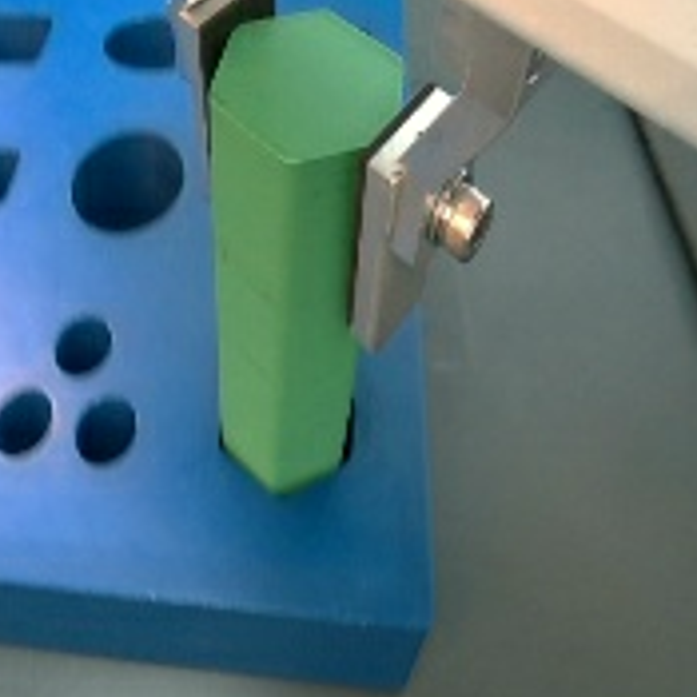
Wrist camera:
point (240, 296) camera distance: 138 millimetres.
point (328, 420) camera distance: 161 millimetres.
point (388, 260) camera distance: 121 millimetres.
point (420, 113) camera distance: 114 millimetres.
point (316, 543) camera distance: 169 millimetres.
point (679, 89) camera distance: 71 millimetres.
